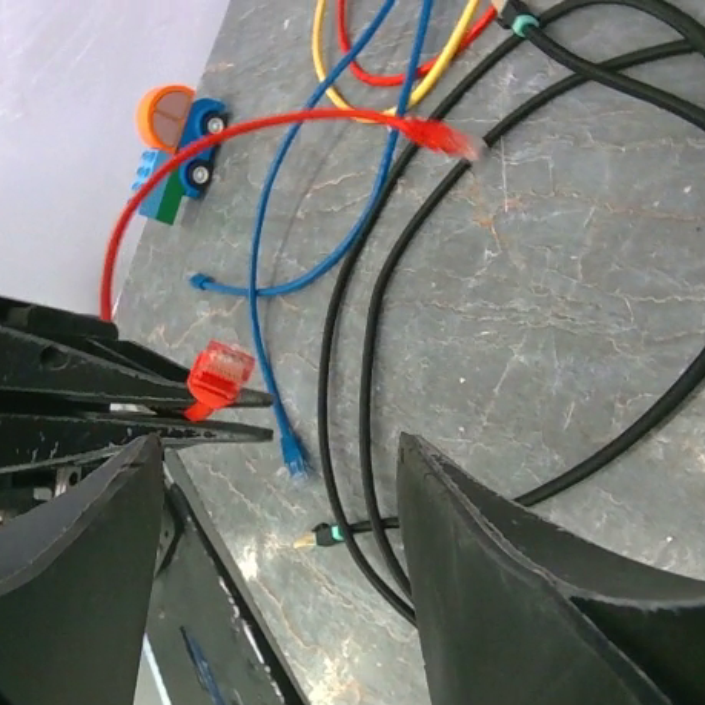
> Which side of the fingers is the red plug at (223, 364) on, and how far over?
It's 1.5 centimetres to the left.
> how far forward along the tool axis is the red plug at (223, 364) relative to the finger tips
2.7 centimetres more.
